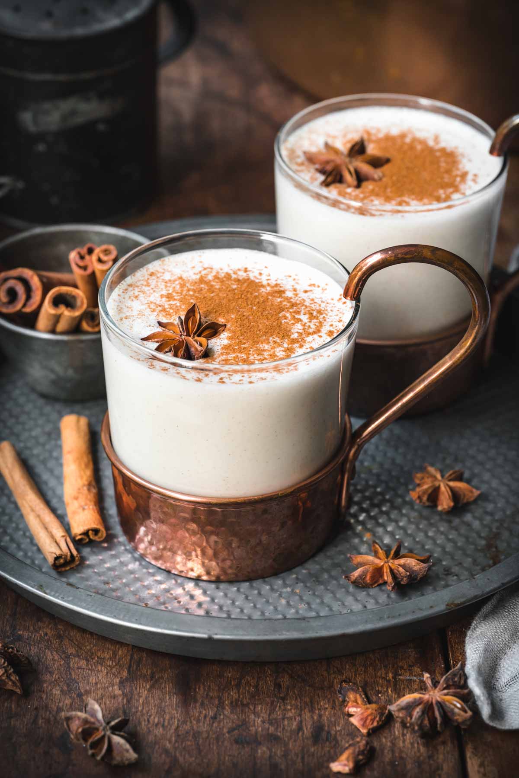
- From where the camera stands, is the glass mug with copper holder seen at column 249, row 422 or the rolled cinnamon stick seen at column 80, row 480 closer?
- the glass mug with copper holder
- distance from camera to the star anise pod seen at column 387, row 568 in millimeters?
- 440 mm
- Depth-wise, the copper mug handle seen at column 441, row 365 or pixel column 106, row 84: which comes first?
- the copper mug handle seen at column 441, row 365
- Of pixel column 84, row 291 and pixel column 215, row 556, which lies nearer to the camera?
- pixel column 215, row 556
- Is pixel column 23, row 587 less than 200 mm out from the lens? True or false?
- false
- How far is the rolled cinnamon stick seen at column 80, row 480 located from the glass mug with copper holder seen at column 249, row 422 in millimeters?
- 92 mm
